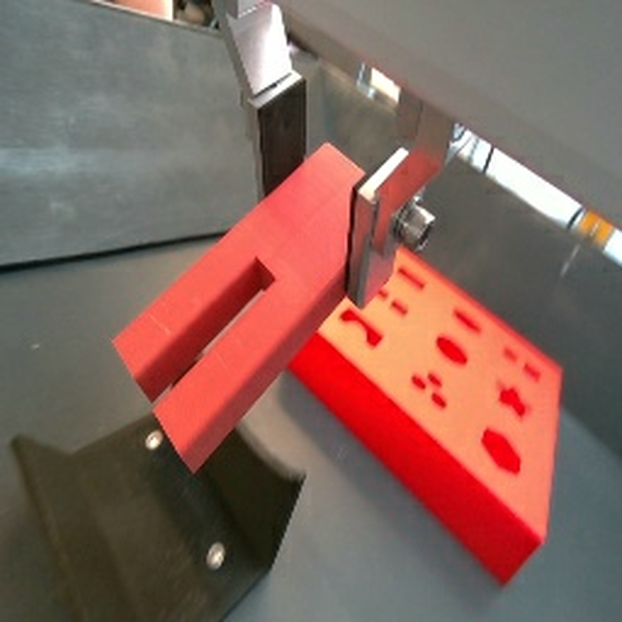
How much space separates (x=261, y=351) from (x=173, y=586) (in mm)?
159

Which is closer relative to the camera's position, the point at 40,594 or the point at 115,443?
the point at 40,594

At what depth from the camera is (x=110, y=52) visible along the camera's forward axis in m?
0.413

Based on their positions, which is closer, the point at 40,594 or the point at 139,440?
the point at 40,594

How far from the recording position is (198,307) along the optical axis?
0.402ft

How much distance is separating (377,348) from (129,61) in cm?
36.6

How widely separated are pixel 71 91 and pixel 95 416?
0.263 m

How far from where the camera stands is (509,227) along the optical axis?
0.513 meters

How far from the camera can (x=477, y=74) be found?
0.200 feet

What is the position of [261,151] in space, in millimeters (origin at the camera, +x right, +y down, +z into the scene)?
(-15, -43, 135)

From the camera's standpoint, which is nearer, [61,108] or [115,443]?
[115,443]

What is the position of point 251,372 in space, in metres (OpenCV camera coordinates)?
(-0.016, 0.014, 0.113)

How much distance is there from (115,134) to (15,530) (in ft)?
1.006

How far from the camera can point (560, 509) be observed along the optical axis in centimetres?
36.7

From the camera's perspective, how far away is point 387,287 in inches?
16.98

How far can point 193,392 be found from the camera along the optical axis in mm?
110

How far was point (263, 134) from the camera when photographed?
5.20 inches

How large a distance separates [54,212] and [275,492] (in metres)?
0.300

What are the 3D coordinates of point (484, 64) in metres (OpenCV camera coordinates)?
(0.029, -0.029, 0.060)

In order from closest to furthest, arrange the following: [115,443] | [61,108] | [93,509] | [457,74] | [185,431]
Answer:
[457,74], [185,431], [93,509], [115,443], [61,108]

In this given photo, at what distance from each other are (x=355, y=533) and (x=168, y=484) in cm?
13.7

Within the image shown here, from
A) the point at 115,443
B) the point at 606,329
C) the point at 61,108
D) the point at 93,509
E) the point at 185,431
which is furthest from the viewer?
the point at 606,329

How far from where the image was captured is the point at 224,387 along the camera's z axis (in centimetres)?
11.1
